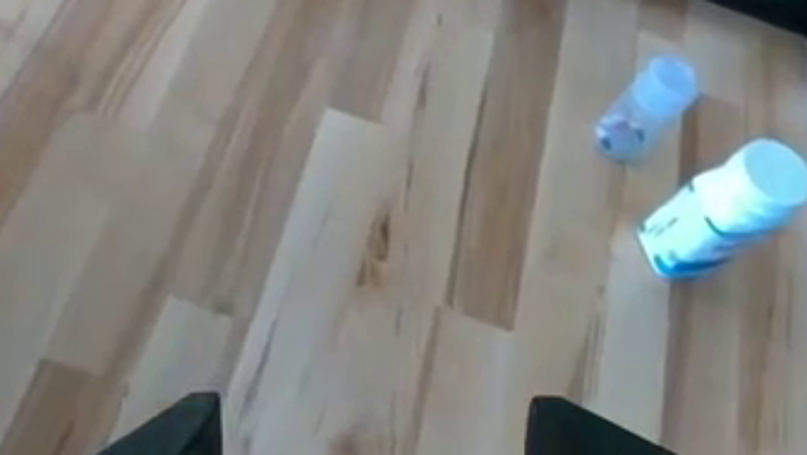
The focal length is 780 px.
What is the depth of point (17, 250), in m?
0.38
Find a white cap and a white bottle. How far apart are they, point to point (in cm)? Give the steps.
White cap: at (666, 77), depth ≈ 42.2 cm
White bottle: at (736, 204), depth ≈ 38.3 cm
Gap across the image ≈ 7.6 cm
Depth gap = 42.2 − 38.3 = 3.9 cm
Distance = √(gap across the image² + depth gap²) = √(7.6² + 3.9²) = 8.5 cm
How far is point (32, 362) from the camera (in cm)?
35.7
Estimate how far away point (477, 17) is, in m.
0.50
